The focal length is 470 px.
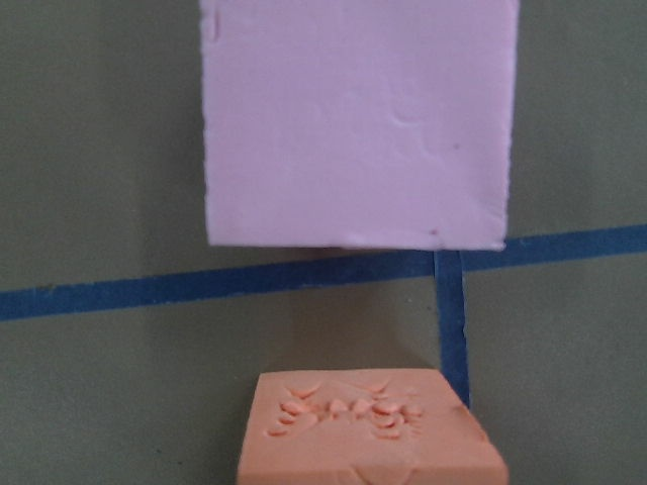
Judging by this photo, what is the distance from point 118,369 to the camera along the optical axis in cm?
15.8

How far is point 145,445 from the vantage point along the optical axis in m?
0.16

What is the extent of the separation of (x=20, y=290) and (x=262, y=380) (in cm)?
8.4

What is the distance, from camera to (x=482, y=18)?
0.09 m

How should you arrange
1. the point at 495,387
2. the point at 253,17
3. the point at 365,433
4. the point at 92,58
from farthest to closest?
1. the point at 495,387
2. the point at 92,58
3. the point at 365,433
4. the point at 253,17

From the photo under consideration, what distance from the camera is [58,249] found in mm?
151

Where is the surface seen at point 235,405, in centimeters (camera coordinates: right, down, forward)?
(-3.1, 5.6, 16.2)

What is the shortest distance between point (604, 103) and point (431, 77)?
0.10m

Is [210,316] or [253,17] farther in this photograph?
[210,316]

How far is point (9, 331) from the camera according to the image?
154 mm

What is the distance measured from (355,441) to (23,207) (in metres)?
0.12

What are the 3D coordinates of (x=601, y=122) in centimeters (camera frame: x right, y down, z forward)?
(9.2, -4.1, 15.6)

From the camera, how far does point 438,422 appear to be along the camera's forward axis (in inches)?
4.95

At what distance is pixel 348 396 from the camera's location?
0.463 feet

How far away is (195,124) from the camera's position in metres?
0.15

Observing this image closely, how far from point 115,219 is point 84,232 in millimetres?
11

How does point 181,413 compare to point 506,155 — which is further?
point 181,413

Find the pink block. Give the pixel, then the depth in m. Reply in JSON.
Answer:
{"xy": [353, 120], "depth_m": 0.094}
